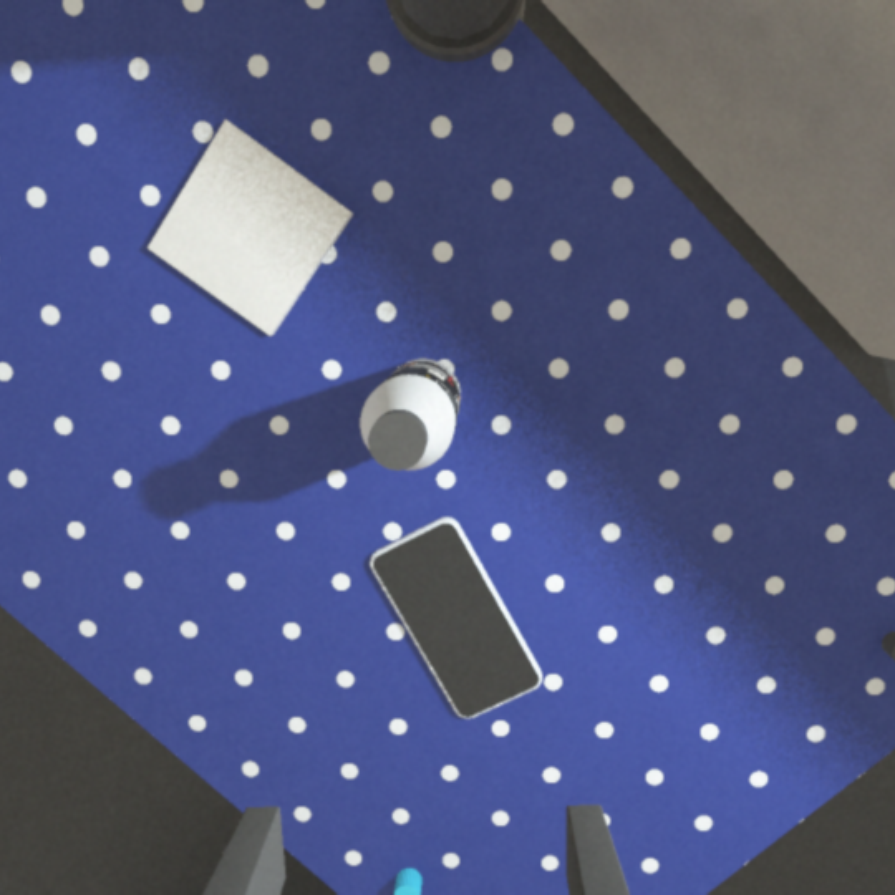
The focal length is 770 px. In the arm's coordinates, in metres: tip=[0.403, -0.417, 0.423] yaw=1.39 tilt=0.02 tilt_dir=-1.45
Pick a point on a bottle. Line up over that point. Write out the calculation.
Bottle: pixel (411, 416)
Where the gripper would land: (475, 407)
Offset right in the image ≈ -0.029 m
Offset up in the image ≈ 0.021 m
Image right, in the arm's axes = (cos(yaw), sin(yaw)) = (cos(1.39), sin(1.39)) = (0.180, 0.984)
Image up, in the arm's axes = (-sin(yaw), cos(yaw)) = (-0.984, 0.180)
Move = offset right · image right + offset up · image up = -0.029 · (0.180, 0.984) + 0.021 · (-0.984, 0.180) = (-0.026, -0.025) m
New position = tip + move = (0.403, -0.417) + (-0.026, -0.025) = (0.377, -0.442) m
Length of the move = √((-0.026)² + (-0.025)²) = 0.036 m
Already lined up (within 0.02 m)? 0.036 ≥ 0.02, so no
